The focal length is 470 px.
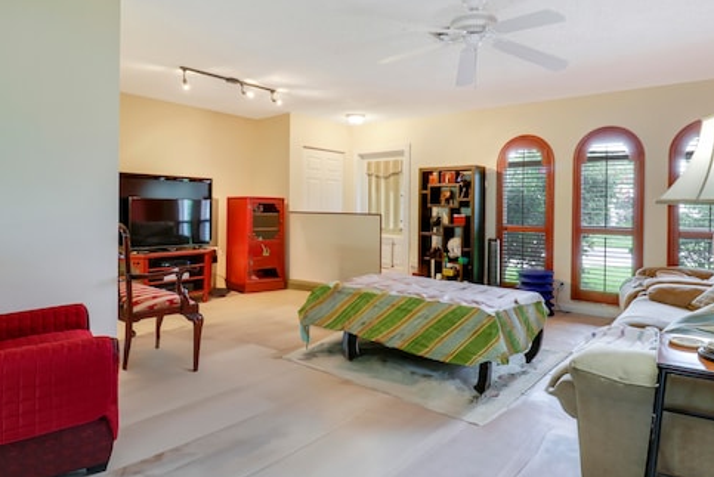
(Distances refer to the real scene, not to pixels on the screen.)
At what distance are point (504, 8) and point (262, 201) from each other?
4290 millimetres

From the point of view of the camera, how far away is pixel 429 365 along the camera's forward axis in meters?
3.60

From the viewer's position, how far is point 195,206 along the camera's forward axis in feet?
20.0

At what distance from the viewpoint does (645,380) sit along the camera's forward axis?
1684 millimetres

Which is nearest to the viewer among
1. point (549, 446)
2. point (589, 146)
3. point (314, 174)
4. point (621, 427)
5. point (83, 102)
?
point (621, 427)

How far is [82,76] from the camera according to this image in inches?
115

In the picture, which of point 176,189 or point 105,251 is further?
point 176,189

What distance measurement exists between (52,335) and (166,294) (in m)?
1.18

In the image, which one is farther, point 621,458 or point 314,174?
point 314,174

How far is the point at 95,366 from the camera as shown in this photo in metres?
1.99

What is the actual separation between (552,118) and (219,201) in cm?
463

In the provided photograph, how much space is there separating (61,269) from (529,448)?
9.48 ft

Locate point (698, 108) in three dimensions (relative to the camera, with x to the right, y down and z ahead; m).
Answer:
(3.55, -1.35, 4.88)

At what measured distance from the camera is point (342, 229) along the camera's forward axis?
20.5 feet

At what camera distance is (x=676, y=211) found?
5.02 metres

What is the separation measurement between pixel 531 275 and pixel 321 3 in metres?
3.89

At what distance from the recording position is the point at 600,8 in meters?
3.18

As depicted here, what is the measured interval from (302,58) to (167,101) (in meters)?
2.65

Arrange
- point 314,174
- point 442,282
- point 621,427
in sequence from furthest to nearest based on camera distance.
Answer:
1. point 314,174
2. point 442,282
3. point 621,427

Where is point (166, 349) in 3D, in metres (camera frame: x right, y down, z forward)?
(-1.62, 0.94, 3.93)

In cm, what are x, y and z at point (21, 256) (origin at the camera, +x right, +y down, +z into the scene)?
(-196, 10, 270)

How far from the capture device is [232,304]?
580cm

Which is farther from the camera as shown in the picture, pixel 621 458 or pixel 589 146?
pixel 589 146
